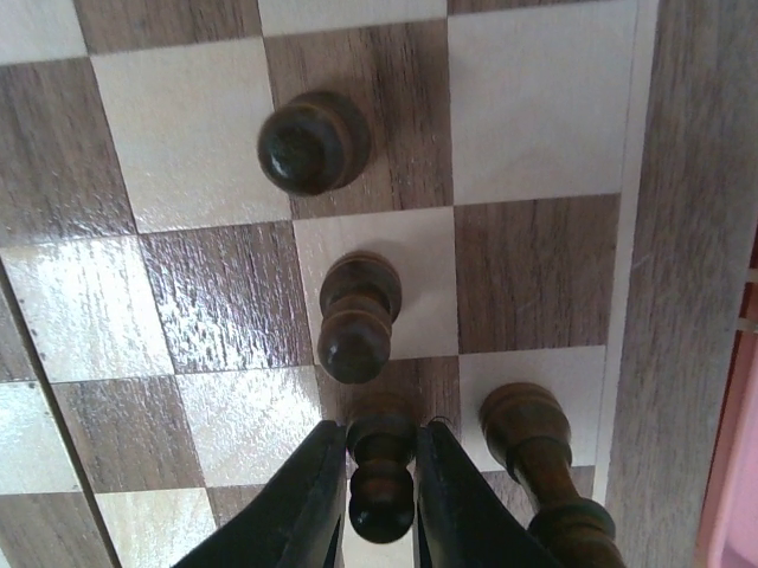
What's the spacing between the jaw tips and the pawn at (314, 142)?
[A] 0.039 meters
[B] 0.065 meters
B
